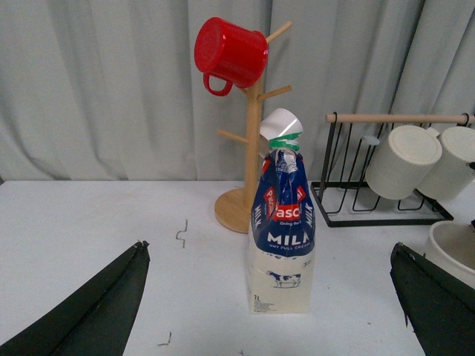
If the milk located at (281, 237) and the cup located at (453, 248) were packed in a box in reverse order from how the photo shows them, which side would the milk located at (281, 237) be on, left or right?

right

To tow the milk located at (281, 237) farther from the cup located at (453, 248), which way should the robot drag it, right or left?

left

